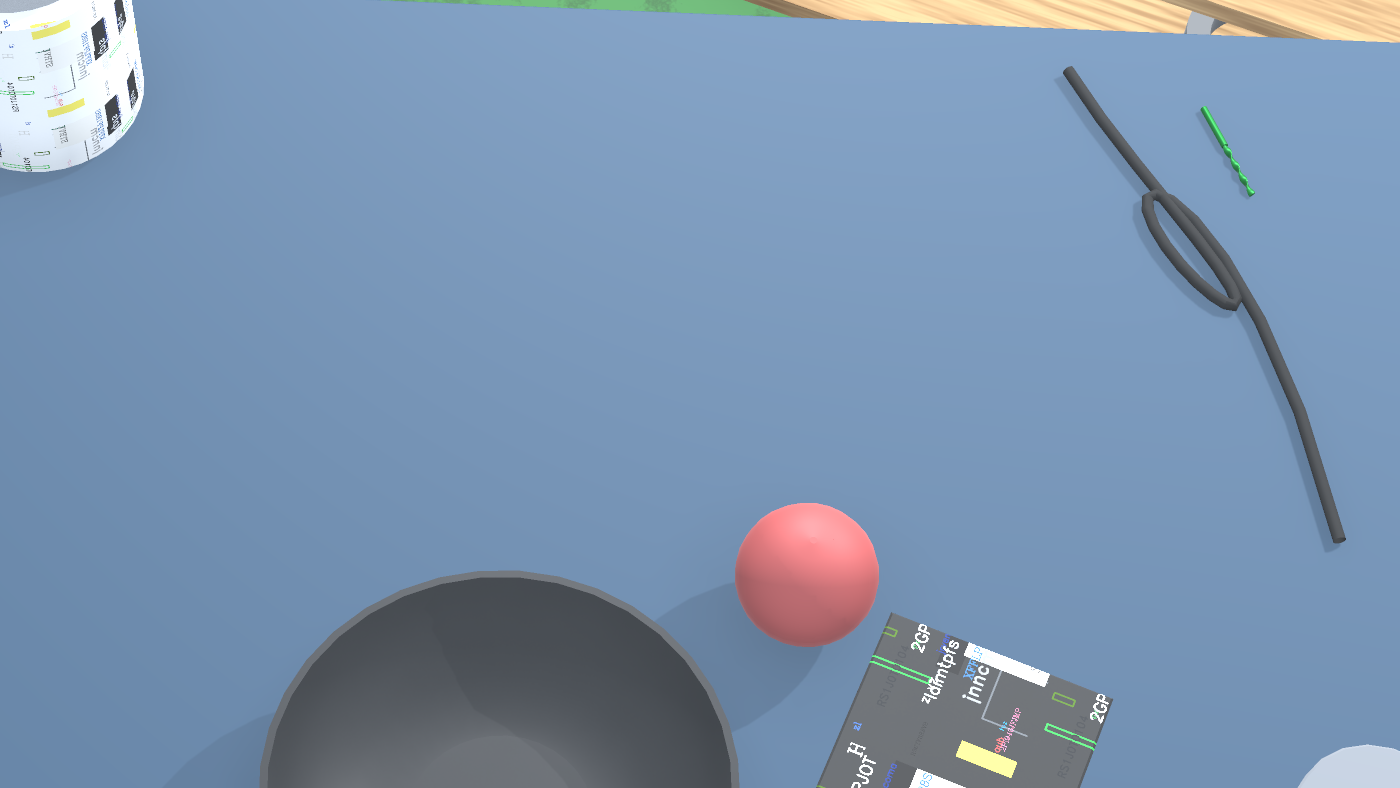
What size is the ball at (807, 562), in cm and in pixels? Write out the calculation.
Actual size ≈ 5.5 cm
Edge pixels: (807, 503), (807, 646)
Size in the image = 646 − 503 = 143 px
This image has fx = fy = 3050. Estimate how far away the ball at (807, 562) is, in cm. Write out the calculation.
Distance = focal length × actual size / size in the image = 3050 × 5.5 / 143 = 117.3 cm
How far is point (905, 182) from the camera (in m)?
1.336
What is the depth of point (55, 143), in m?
1.289
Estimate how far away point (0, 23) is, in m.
1.221
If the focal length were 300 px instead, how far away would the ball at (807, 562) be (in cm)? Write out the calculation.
Distance = focal length × actual size / size in the image = 300 × 5.5 / 143 = 11.5 cm
